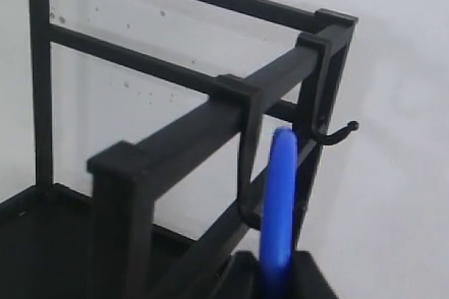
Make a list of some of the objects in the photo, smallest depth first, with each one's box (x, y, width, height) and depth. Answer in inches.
1. black metal hook: [218, 75, 45, 156], 6.1 in
2. black metal hook: [297, 33, 62, 113], 9.0 in

